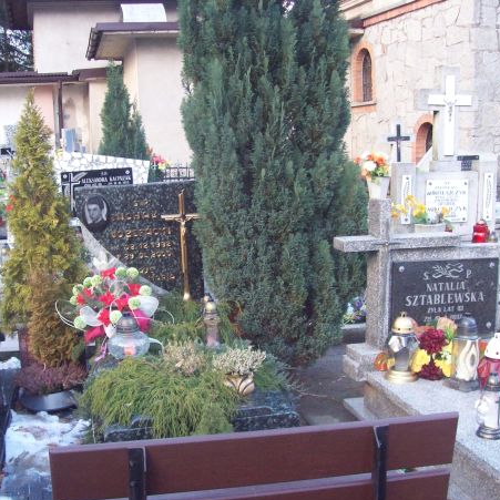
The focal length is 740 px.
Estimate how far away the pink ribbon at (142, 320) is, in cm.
430.0
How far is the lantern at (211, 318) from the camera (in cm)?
425.0
